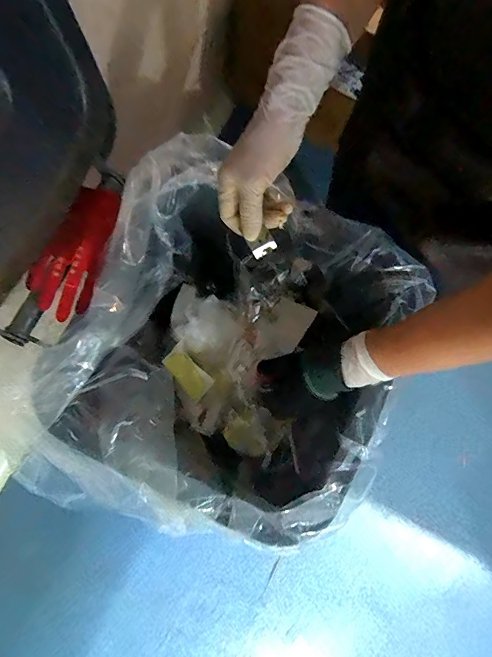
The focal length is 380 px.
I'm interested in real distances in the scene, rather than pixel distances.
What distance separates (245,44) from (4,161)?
2.854ft

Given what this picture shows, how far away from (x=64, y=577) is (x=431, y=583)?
0.900 meters

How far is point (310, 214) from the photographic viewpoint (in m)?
0.534

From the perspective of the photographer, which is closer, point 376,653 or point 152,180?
point 152,180

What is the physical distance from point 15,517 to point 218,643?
55.8cm

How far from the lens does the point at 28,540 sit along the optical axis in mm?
921

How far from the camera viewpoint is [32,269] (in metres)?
0.468

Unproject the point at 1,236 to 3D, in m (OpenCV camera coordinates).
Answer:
(-0.282, -0.106, 0.444)

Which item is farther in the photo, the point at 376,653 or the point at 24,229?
the point at 376,653

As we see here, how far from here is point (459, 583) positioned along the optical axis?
960 millimetres

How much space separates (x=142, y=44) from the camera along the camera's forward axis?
2.179ft

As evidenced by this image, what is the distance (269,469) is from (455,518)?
0.720 m

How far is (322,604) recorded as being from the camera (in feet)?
3.042

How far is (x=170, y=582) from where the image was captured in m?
0.897

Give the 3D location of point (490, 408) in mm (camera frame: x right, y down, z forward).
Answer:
(681, 222, 1070)

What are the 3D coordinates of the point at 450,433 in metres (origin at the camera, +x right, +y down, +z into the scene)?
(0.564, 0.290, 1.058)

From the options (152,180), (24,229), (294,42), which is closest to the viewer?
(294,42)

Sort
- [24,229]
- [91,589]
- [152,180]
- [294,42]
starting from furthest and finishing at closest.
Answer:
1. [91,589]
2. [152,180]
3. [24,229]
4. [294,42]

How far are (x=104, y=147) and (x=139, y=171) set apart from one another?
0.049 meters

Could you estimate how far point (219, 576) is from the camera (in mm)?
901

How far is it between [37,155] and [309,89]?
12.62 inches

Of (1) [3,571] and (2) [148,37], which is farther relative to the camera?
(1) [3,571]

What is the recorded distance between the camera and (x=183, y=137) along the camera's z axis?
0.529 metres
